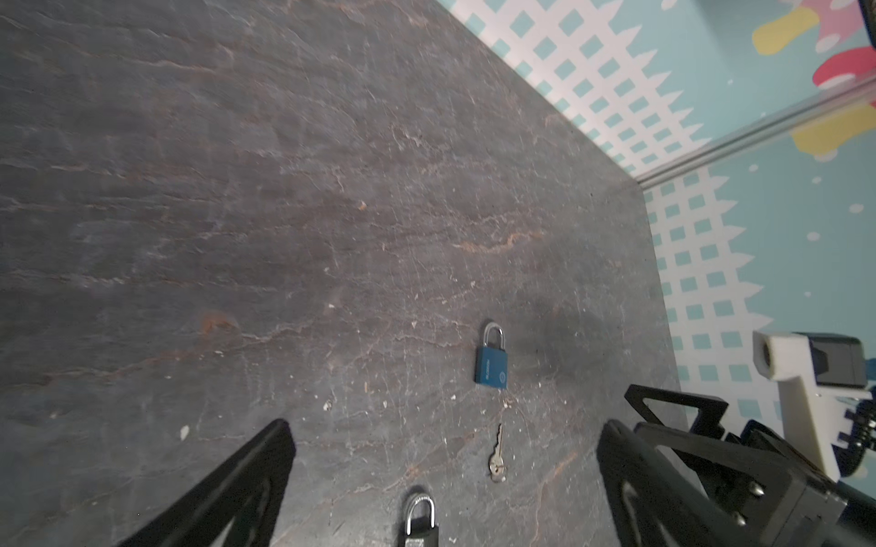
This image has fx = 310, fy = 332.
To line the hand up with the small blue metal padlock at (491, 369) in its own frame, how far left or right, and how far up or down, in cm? The in-plane displacement from the gripper axis to the small blue metal padlock at (491, 369) amounts to 5.1 centimeters to the right and 14.0 centimeters down.
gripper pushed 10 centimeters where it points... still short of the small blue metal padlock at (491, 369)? yes
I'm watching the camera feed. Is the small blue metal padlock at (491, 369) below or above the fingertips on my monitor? In the frame, the small blue metal padlock at (491, 369) is above the fingertips.
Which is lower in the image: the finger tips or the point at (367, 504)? In the image, the point at (367, 504) appears lower than the finger tips.
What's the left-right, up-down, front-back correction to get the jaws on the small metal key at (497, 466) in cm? 5.6 centimeters to the right, 21.5 centimeters down and 12.5 centimeters forward to reach the small metal key at (497, 466).
